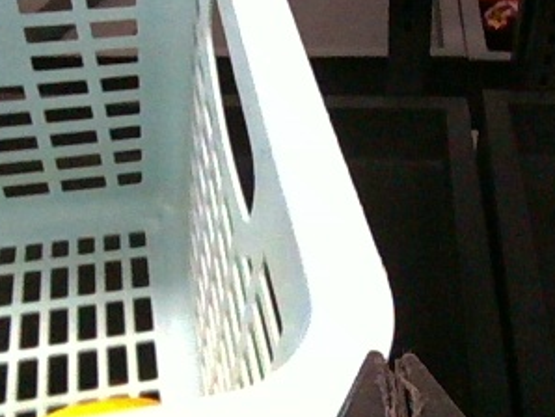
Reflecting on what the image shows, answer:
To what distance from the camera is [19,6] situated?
0.353 metres

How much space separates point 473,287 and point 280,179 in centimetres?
39.8

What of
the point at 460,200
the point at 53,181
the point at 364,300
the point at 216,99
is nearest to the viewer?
the point at 364,300

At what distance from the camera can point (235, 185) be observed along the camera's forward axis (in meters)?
0.249

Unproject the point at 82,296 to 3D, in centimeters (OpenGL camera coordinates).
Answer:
(-9.7, -4.4, -38.0)

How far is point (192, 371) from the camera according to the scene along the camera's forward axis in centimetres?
34.6

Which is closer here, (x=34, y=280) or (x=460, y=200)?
(x=34, y=280)

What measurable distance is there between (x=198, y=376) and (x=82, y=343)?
2.35 inches

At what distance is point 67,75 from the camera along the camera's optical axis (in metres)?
0.346

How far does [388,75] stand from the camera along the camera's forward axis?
0.834 metres

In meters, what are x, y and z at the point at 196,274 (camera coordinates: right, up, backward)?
(-0.039, -0.032, -0.362)

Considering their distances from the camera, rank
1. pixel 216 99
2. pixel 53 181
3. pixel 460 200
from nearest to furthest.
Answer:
pixel 216 99 < pixel 53 181 < pixel 460 200

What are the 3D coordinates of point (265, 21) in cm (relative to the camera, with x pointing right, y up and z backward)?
(-0.3, 5.6, -22.4)

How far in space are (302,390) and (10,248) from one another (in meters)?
0.310

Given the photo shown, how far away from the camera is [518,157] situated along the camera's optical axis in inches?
30.92

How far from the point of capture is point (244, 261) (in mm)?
231

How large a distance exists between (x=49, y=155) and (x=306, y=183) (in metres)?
0.232

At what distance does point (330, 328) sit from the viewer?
0.144m

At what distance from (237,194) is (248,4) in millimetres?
60

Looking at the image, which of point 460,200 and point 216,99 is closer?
point 216,99

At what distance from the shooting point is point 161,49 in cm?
34.4

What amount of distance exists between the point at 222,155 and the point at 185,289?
135 millimetres
